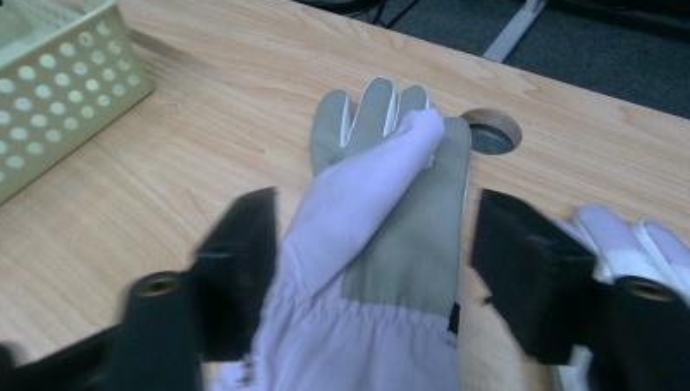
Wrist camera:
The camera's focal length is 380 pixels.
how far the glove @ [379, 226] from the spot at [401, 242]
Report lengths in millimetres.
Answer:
Approximately 15 mm.
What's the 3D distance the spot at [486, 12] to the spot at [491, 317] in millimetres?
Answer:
Approximately 1552 mm.
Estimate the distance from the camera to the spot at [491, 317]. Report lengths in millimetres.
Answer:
Approximately 211 mm.
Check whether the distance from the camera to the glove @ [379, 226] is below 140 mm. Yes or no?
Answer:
No.
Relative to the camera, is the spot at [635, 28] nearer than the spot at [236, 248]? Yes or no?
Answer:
No.
